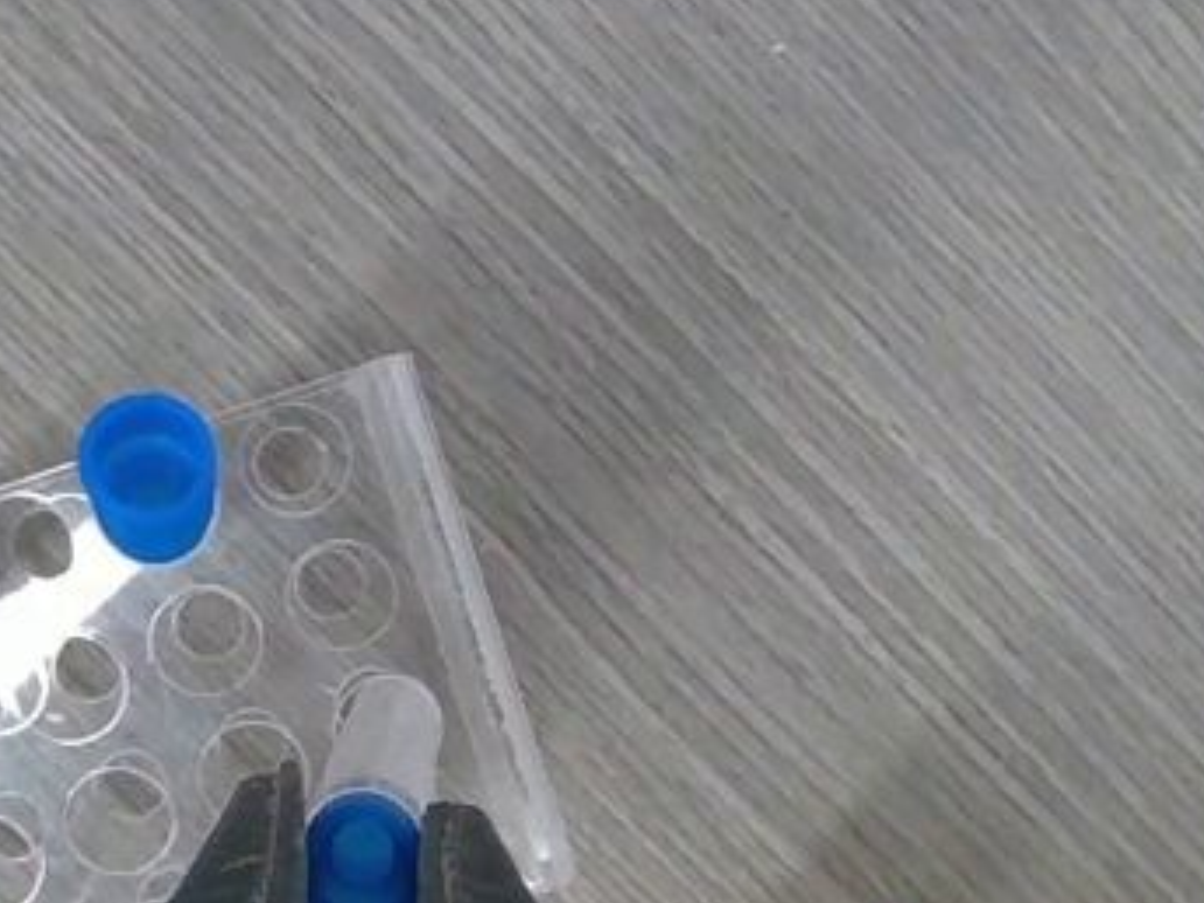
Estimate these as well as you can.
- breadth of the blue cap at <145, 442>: 0.012 m
